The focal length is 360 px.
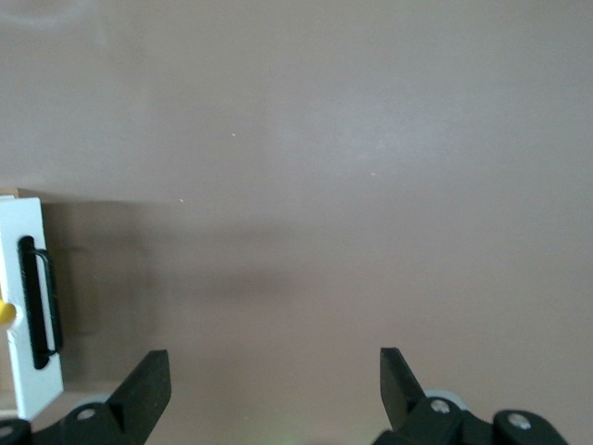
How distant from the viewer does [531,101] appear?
23.65 inches

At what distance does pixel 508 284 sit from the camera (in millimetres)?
644

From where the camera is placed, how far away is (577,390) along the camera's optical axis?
2.176 feet

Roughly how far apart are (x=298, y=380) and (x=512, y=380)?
0.40 metres

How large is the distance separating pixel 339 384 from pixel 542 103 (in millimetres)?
618

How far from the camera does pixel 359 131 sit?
623mm

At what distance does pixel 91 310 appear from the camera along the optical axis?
69.8cm

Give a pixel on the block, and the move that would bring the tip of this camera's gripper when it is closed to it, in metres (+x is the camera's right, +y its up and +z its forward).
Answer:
(5, 313), offset (-0.399, -0.066, 0.332)

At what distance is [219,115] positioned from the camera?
633 mm

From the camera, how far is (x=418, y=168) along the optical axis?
2.055 ft

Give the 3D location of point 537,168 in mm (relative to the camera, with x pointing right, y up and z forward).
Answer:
(414, 96, 615)

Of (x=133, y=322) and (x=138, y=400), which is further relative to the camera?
(x=133, y=322)

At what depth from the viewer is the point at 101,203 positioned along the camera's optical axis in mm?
667

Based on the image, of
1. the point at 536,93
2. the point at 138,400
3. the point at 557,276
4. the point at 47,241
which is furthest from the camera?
the point at 47,241

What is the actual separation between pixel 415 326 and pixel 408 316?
24mm

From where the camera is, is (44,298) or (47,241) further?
(47,241)

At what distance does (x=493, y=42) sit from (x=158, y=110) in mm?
585

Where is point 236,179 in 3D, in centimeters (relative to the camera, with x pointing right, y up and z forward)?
(-11.2, 8.0, 64.7)
